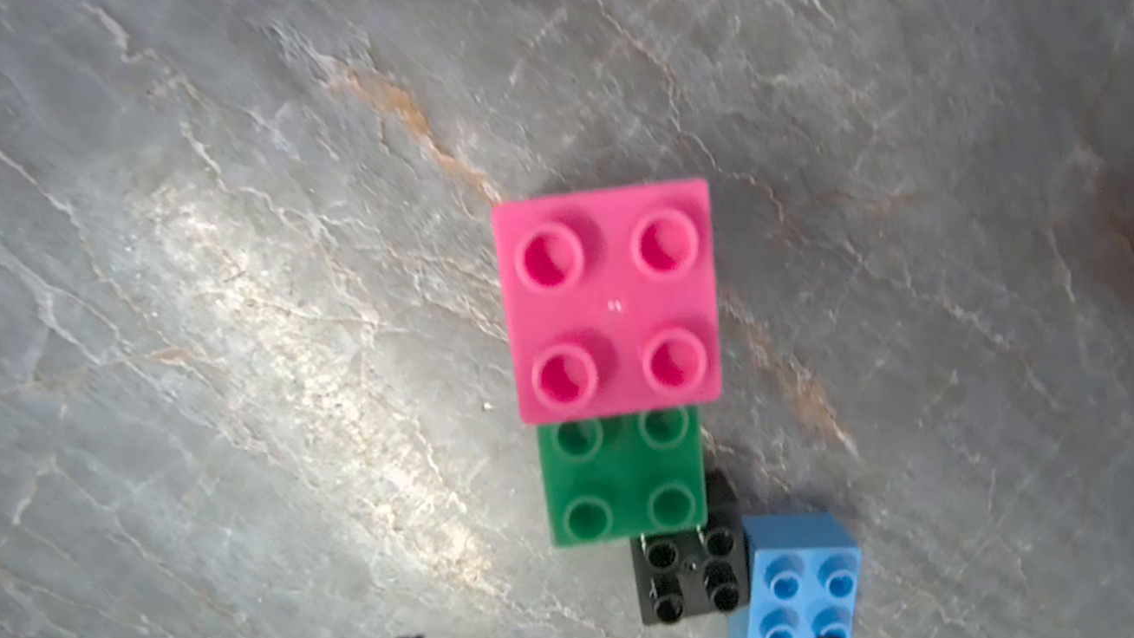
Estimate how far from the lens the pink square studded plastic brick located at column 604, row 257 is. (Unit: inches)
Somewhere near 3.3in.
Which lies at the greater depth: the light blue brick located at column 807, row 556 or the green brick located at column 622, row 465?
That would be the light blue brick.
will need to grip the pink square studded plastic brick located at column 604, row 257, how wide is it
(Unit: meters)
Just about 0.031m.
